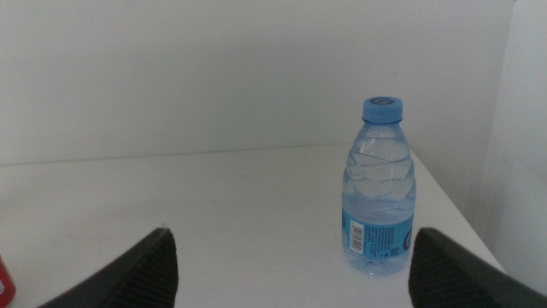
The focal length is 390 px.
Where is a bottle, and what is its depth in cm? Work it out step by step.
Pixel: (379, 187)
Edge pixels: (374, 275), (384, 97)
Apparent size = √((384 − 374)² + (275 − 97)²) = 178 px
True size ≈ 16.5 cm
Distance from the camera = focal length × true size ÷ apparent size = 390 × 16.5 ÷ 178 = 36.2 cm
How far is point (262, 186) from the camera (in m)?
0.53
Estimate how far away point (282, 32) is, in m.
0.58
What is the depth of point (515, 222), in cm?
58.5
